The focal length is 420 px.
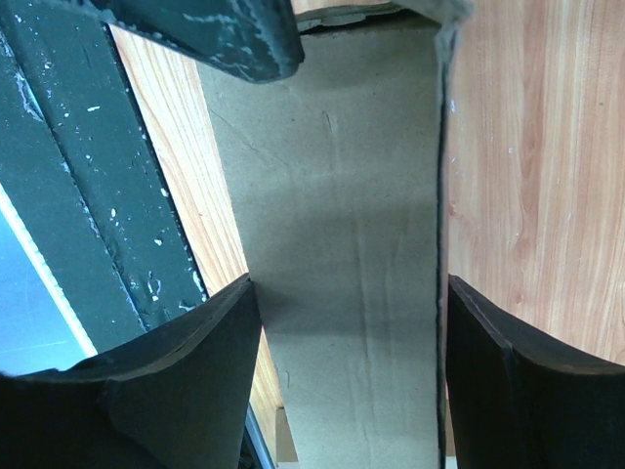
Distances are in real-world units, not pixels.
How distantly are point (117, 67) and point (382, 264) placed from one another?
249 mm

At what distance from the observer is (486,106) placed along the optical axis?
27.3cm

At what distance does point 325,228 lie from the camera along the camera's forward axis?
117 mm

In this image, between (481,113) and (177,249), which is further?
(177,249)

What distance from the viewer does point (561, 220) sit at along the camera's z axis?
30.6cm

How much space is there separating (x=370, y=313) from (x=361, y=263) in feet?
0.058

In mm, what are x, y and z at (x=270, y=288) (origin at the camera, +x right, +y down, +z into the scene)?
(-13, 17, 132)

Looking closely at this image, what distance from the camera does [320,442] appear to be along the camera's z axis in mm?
160

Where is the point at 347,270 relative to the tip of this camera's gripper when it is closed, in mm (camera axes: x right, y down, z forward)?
(3, -7, -27)

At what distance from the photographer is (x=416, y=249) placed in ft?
0.374

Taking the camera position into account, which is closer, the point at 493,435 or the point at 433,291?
the point at 493,435

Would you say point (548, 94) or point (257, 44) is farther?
point (548, 94)

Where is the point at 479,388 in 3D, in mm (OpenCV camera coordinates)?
(38, 35, 92)

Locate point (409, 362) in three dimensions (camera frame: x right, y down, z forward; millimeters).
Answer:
(32, 41, 133)

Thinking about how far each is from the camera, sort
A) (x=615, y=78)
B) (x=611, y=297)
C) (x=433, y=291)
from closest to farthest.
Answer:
1. (x=433, y=291)
2. (x=615, y=78)
3. (x=611, y=297)

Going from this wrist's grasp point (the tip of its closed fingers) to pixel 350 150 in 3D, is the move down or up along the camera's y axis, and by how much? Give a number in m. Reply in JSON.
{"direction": "up", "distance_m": 0.038}

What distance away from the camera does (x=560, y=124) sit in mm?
273

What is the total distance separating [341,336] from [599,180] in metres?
0.264

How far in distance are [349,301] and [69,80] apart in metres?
0.266

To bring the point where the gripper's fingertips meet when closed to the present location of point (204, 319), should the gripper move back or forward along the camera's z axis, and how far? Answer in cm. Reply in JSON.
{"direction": "back", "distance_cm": 4.7}

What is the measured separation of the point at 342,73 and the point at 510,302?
31.4 centimetres

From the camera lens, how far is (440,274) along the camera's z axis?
117 millimetres

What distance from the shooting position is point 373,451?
0.157 meters

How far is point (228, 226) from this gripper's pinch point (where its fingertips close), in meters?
0.199

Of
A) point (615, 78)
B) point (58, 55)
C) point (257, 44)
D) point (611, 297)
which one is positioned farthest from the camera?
point (611, 297)

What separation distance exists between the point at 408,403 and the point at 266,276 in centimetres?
6.6

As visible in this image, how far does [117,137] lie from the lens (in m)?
0.305
